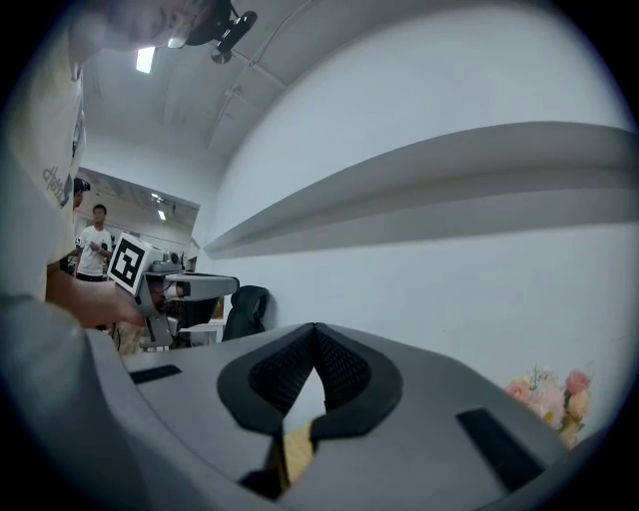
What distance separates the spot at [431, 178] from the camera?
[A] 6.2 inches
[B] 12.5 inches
[B]
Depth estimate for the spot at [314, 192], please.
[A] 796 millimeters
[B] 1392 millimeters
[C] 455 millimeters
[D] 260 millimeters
[C]
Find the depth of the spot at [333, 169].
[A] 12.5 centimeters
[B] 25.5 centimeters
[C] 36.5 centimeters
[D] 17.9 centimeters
[C]
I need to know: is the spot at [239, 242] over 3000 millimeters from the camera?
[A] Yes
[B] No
[B]
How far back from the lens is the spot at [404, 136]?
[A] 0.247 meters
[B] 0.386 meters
[A]
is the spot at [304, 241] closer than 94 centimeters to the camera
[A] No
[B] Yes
[B]
